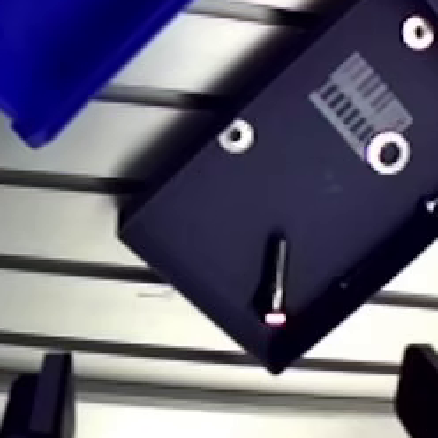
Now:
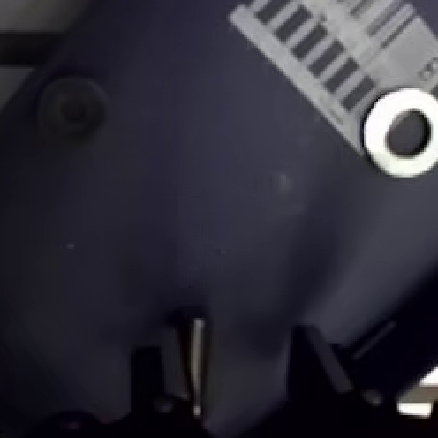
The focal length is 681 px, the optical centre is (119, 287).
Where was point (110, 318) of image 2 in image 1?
[240, 241]
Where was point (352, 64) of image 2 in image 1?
[363, 120]
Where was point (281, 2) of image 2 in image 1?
[332, 90]
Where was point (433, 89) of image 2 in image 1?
[402, 132]
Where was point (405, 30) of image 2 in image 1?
[389, 104]
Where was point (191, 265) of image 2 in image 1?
[282, 214]
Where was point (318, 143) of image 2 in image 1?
[346, 157]
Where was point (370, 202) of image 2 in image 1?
[369, 186]
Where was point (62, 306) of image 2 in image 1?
[217, 233]
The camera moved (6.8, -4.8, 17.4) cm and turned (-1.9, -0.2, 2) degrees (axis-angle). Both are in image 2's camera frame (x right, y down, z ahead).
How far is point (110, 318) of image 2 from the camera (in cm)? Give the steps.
Same point in image 1: (240, 241)
Lens distortion: small
With the camera's turn undone = (240, 241) rotated by (1.9, 0.2, -2) degrees = (241, 214)
Parallax in x = 241 - 110 = 131 px
Pixels from centre = 241 - 119 = 122 px
Depth = (focal length * move right - pixels from centre * move ahead) / parallax = (681 * 6.8 - 122 * 17.4) / 131 = (4630.8 - 2122.8) / 131 = 2508 / 131 = 19.1 cm
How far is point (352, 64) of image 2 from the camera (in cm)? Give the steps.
Same point in image 1: (363, 120)
Lens distortion: too large to triangulate
Estimated depth: about 15.2 cm
